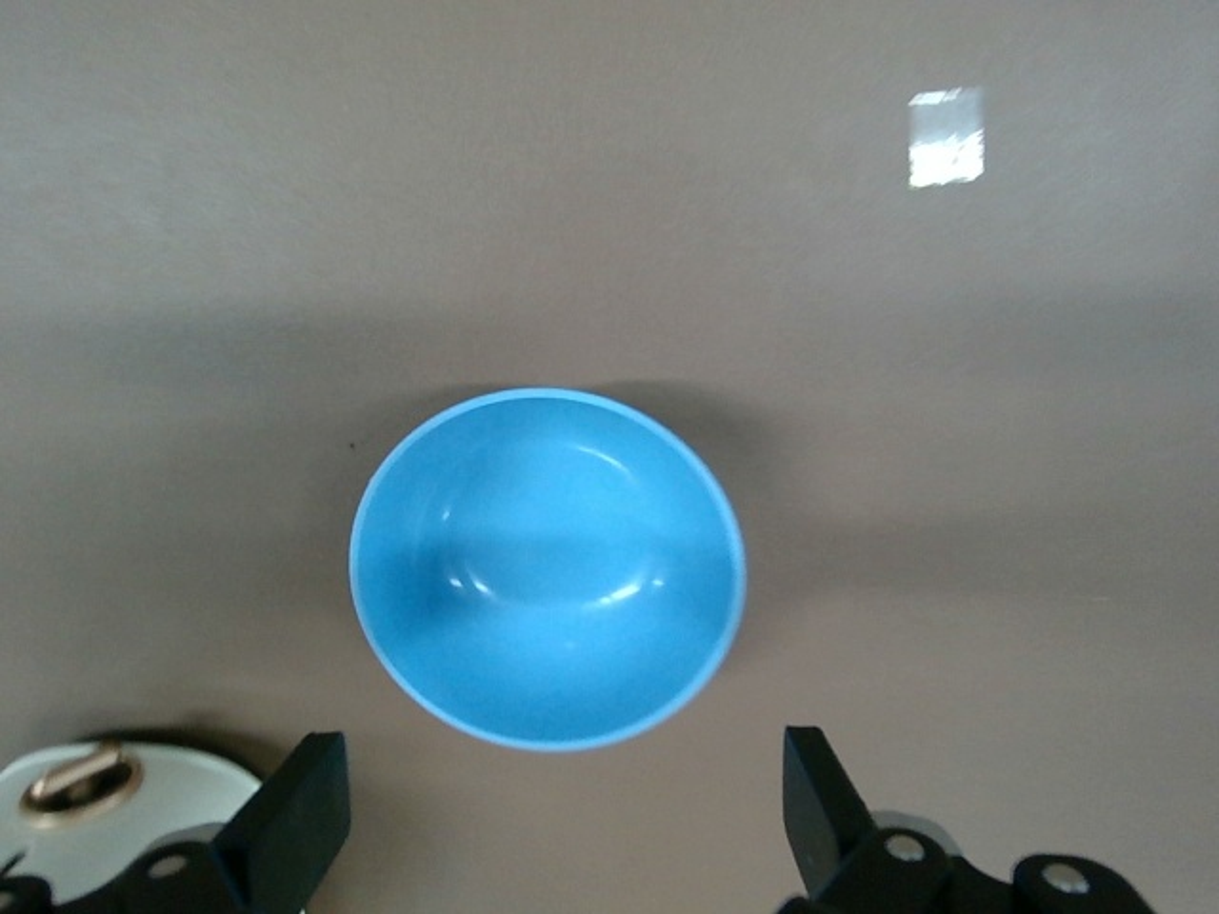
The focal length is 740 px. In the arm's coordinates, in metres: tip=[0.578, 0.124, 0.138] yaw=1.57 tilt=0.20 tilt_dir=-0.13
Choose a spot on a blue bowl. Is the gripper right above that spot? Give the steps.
Blue bowl: pixel (547, 553)
Going straight down, the gripper lands at: (597, 522)
Gap right in the image ≈ -0.021 m
Gap up in the image ≈ -0.014 m
Image right, in the arm's axes = (cos(yaw), sin(yaw)) = (cos(1.57), sin(1.57)) = (0.001, 1.000)
Image up, in the arm's axes = (-sin(yaw), cos(yaw)) = (-1.000, 0.001)
Move = gap right * image right + gap up * image up = -0.021 * (0.001, 1.000) + (-0.014) * (-1.000, 0.001) = (0.014, -0.021) m
Goal = tip + move = (0.578, 0.124) + (0.014, -0.021) = (0.592, 0.103) m
Distance to move = sqrt(0.014^2 + (-0.021)^2) = 0.025 m
Lined up (within 0.02 m)? 0.025 >= 0.02, so no
